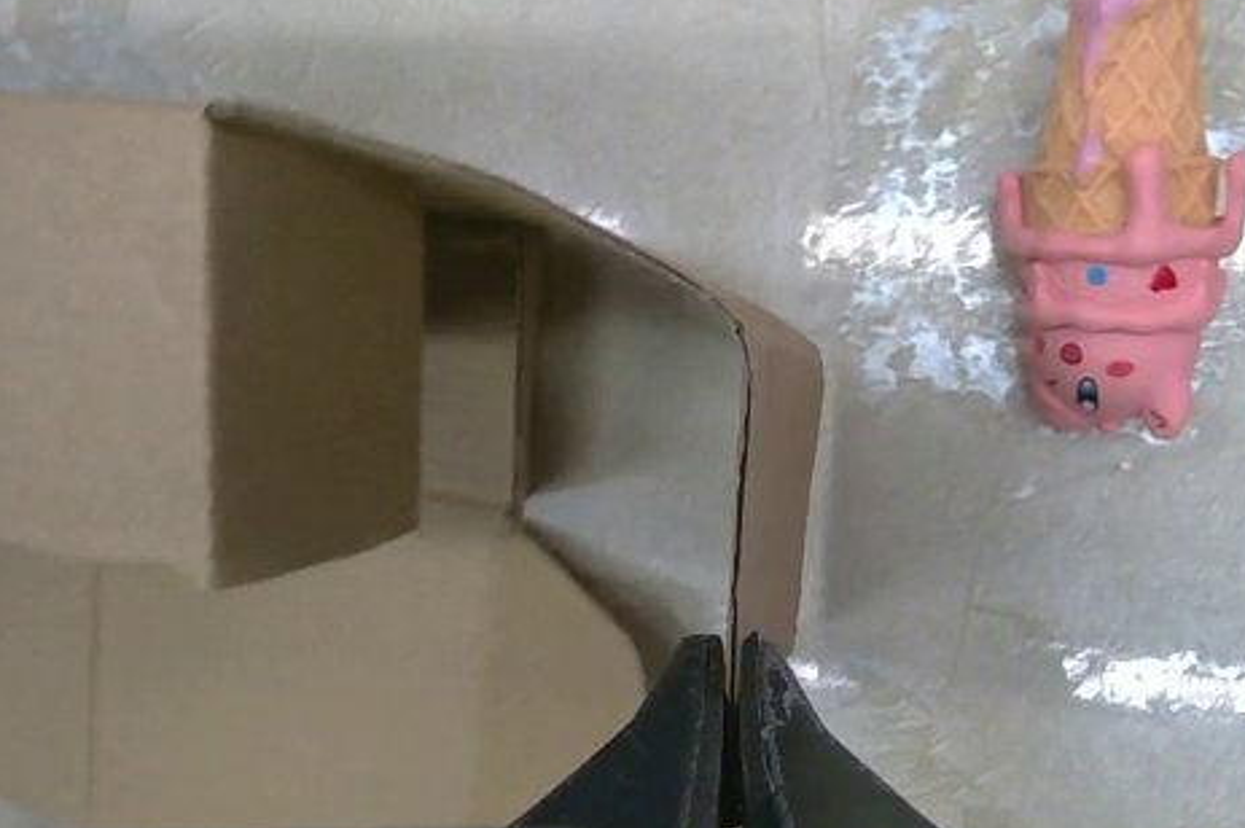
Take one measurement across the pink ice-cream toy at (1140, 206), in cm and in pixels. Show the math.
Actual size ≈ 3.9 cm
Edge pixels: (1002, 196), (1243, 214)
Size in pixels = √((1243 - 1002)² + (214 - 196)²) = 242 px
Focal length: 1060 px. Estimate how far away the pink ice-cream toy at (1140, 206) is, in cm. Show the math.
Distance = focal length × actual size / size in pixels = 1060 × 3.9 / 242 = 17.1 cm
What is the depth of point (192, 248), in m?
0.124
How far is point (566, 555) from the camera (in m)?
0.230
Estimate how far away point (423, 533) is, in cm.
23.7
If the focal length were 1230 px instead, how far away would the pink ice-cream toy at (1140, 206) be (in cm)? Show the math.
Distance = focal length × actual size / size in pixels = 1230 × 3.9 / 242 = 19.8 cm
